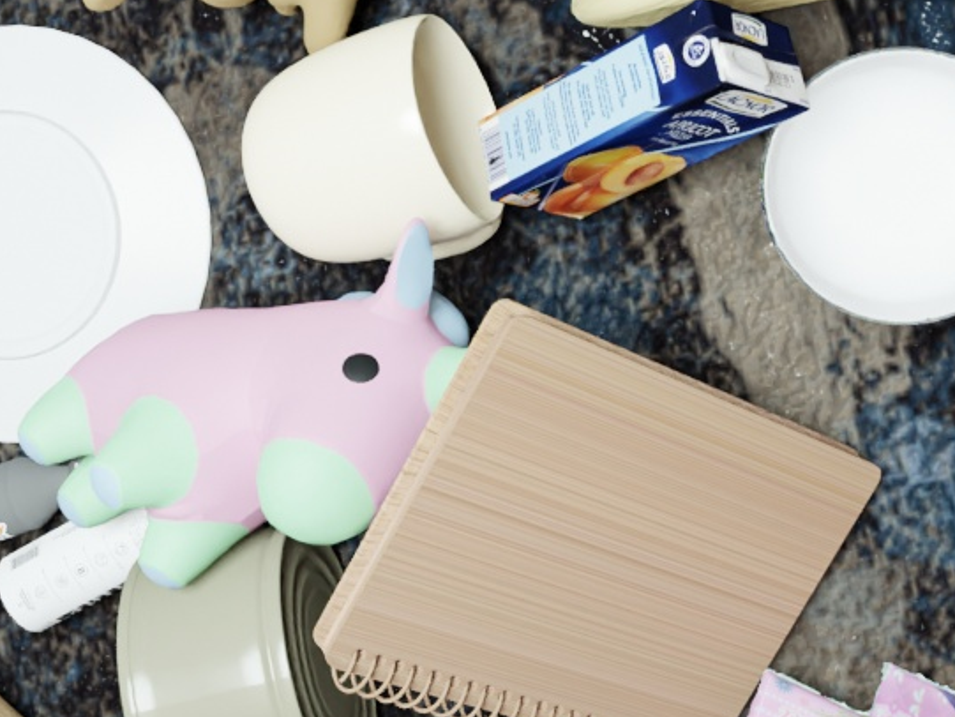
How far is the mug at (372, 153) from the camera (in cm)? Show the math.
Edge pixels: (241, 143), (483, 143)
Actual size ≈ 10.9 cm
Size in pixels = 483 - 241 = 242 px
Focal length ≈ 1620 px
Distance from the camera = focal length * actual size / size in pixels = 1620 * 10.9 / 242 = 73.0 cm
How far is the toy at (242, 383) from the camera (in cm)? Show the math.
Edge pixels: (35, 462), (458, 311)
Actual size ≈ 19.8 cm
Size in pixels = sqrt((458 - 35)^2 + (462 - 311)^2) = 449 px
Distance from the camera = focal length * actual size / size in pixels = 1620 * 19.8 / 449 = 71.4 cm
